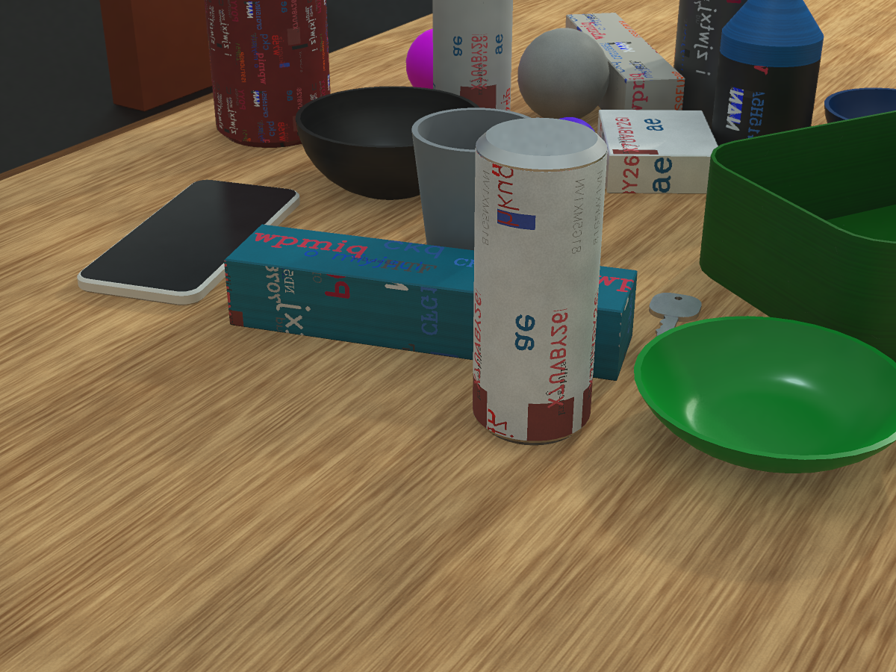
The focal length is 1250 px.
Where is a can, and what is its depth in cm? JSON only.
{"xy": [536, 277], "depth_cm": 50.4}
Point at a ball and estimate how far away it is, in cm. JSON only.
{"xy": [563, 74], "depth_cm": 87.8}
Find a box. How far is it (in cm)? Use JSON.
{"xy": [656, 151], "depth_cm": 79.3}
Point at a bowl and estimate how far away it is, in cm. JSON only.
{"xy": [770, 393], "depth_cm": 57.9}
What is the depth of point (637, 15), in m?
1.190
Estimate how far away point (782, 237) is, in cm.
63.0
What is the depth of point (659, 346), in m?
0.577
